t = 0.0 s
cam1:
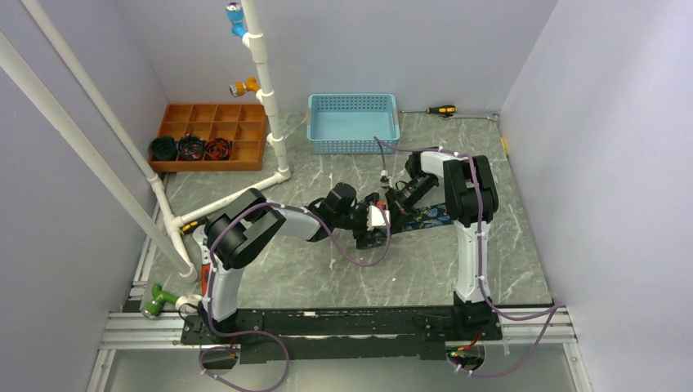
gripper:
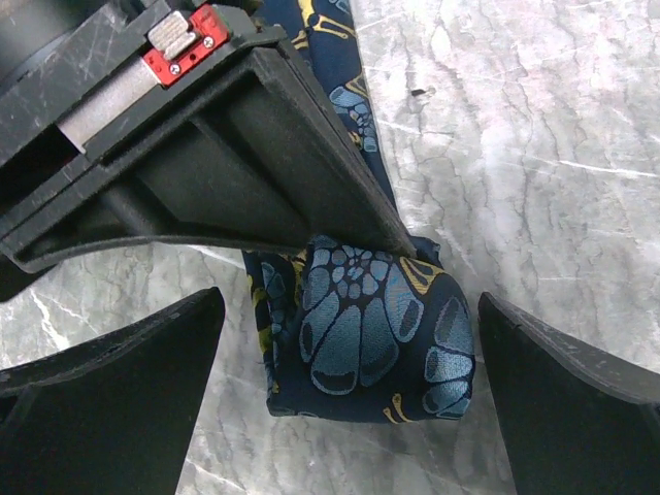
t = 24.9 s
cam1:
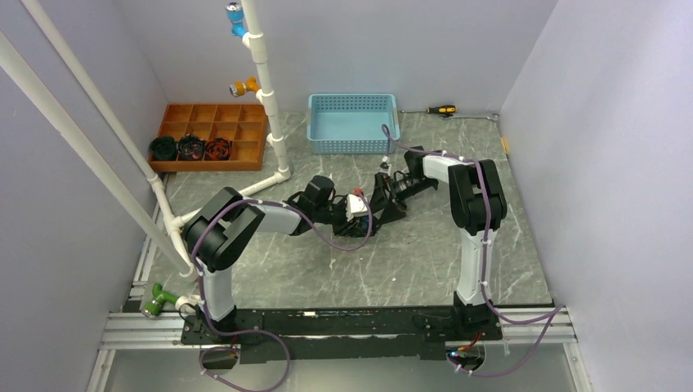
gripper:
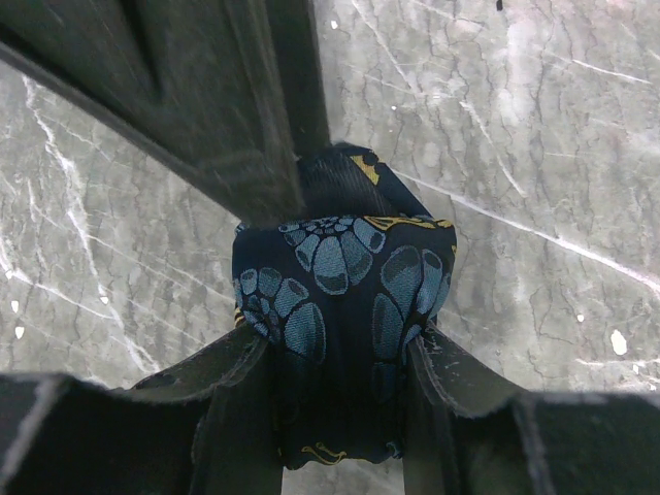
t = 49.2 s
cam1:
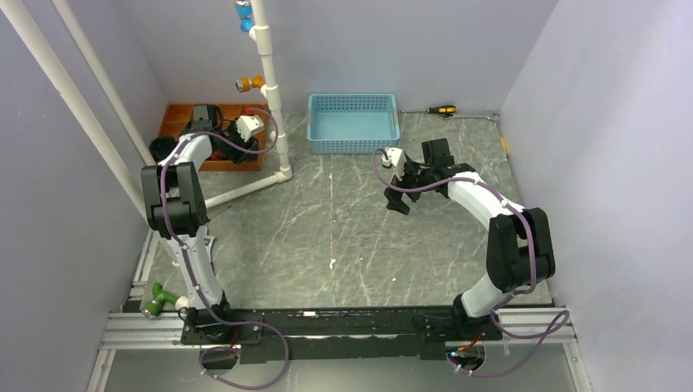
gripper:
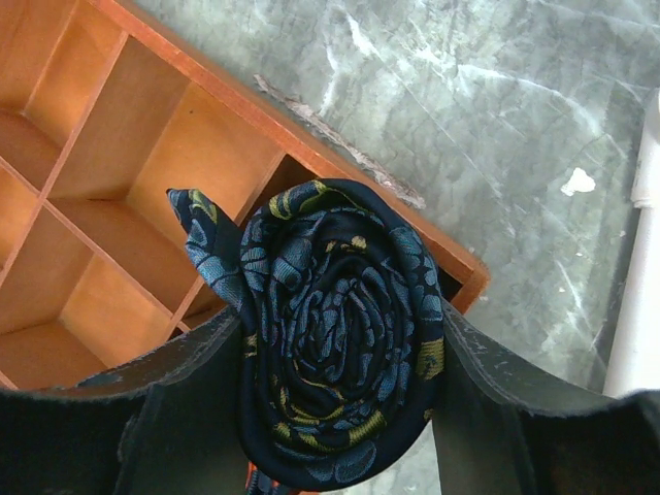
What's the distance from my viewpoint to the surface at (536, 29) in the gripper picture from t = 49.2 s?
Approximately 0.179 metres.
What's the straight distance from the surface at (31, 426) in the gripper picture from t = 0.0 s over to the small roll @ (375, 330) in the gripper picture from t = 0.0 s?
Approximately 0.078 metres.
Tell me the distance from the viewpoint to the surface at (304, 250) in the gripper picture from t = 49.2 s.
Approximately 0.119 metres.
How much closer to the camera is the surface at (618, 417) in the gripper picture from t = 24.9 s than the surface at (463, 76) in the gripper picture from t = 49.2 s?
0.160 metres.
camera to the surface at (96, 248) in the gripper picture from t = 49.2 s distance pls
Approximately 0.199 metres.
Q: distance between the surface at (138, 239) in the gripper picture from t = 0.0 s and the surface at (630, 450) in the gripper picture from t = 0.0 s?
Approximately 0.129 metres.
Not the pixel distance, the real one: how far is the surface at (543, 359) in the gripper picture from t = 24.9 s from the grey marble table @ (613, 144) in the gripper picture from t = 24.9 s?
Approximately 0.089 metres.
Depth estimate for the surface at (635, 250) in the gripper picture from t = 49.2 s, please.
Approximately 0.157 metres.
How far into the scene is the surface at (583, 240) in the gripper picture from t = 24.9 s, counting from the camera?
Approximately 0.160 metres.
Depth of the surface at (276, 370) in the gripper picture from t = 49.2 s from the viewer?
Approximately 0.115 metres.
